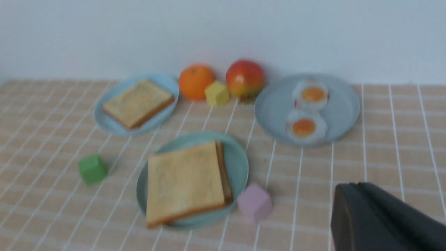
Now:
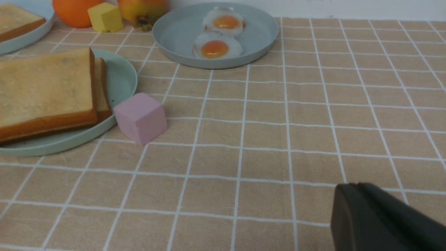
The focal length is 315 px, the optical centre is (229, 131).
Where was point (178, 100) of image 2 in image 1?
[278, 181]
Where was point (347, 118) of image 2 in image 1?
[418, 206]
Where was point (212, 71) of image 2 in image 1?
[302, 150]
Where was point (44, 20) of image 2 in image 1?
[173, 98]
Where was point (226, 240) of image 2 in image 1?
out of view
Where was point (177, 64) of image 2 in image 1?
[273, 141]
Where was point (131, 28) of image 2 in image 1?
[236, 100]
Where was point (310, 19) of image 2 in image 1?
[390, 86]
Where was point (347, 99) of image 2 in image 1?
[419, 185]
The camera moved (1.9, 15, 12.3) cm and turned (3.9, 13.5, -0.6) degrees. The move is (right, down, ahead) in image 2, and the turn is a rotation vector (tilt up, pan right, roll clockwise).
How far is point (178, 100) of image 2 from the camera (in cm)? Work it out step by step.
In image 1: (278, 181)
Lens distortion: small
Corrected for the turn = (278, 181) rotated by (-3.9, -13.5, 0.6) degrees = (203, 203)
Parallax in y = 203 − 100 = 103 px
Pixels from centre = 203 − 131 = 72 px
Depth = (focal length × move down − pixels from centre × move ahead) ÷ parallax = (315 × 15 − 72 × 12.3) ÷ 103 = (4725 − 885.6) ÷ 103 = 3839.4 ÷ 103 = 37.3 cm
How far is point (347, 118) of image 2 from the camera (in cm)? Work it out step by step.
In image 1: (418, 206)
Lens distortion: small
Corrected for the turn = (418, 206) rotated by (-3.9, -13.5, 0.6) degrees = (330, 222)
Parallax in y = 222 − 118 = 104 px
Pixels from centre = 222 − 131 = 91 px
Depth = (focal length × move down − pixels from centre × move ahead) ÷ parallax = (315 × 15 − 91 × 12.3) ÷ 104 = (4725 − 1119.3) ÷ 104 = 3605.7 ÷ 104 = 34.7 cm
